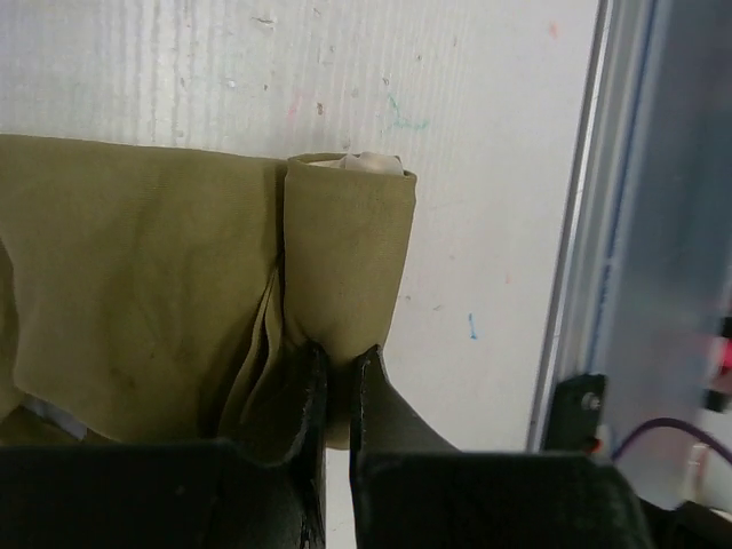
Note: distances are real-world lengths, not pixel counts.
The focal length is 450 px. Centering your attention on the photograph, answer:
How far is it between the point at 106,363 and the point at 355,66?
0.385 feet

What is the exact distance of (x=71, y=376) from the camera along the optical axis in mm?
98

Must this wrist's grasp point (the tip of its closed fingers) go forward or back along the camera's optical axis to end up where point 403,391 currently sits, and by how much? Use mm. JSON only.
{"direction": "forward", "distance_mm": 50}

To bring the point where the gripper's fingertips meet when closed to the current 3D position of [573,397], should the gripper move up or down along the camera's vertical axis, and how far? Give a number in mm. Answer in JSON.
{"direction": "down", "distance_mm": 53}

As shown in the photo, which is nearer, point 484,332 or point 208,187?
point 208,187

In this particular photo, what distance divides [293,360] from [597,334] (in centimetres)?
27.5

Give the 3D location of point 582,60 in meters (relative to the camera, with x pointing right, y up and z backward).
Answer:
(0.121, 0.126, -0.255)

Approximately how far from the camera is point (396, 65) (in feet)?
0.535

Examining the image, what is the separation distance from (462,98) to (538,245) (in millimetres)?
105

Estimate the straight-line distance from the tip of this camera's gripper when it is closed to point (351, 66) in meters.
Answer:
0.096

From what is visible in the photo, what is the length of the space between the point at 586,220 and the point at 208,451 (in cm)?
29.8

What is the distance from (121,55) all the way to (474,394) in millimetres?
209

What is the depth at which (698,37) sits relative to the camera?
365 mm

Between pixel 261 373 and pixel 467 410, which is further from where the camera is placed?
pixel 467 410

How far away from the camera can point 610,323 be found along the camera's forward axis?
34.0cm

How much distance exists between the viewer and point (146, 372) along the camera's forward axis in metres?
0.106

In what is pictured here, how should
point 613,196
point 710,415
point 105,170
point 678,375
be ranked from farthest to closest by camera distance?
point 710,415 > point 678,375 > point 613,196 > point 105,170

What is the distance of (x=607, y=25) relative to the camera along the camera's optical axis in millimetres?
264

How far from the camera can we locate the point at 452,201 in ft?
0.650

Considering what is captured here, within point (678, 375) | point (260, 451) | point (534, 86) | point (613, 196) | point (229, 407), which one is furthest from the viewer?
point (678, 375)

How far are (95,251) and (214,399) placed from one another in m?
0.049

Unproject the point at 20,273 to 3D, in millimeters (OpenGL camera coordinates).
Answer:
(-75, 1, -93)

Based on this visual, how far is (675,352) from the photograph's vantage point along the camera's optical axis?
0.488 meters

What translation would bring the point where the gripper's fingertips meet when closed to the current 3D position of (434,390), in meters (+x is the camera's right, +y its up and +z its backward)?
(0.037, -0.029, -0.065)

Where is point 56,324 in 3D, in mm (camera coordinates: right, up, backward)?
(-69, -10, -95)

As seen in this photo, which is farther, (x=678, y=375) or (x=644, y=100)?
(x=678, y=375)

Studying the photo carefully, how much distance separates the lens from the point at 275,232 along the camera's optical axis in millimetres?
127
